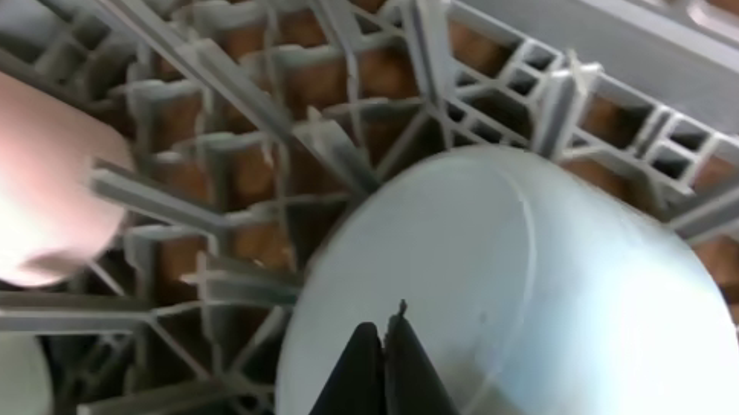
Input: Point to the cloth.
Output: no cloth in this image
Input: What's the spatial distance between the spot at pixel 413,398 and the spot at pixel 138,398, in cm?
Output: 12.5
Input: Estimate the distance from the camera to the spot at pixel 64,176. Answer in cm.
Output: 17.8
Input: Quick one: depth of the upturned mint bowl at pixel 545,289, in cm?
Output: 10.3
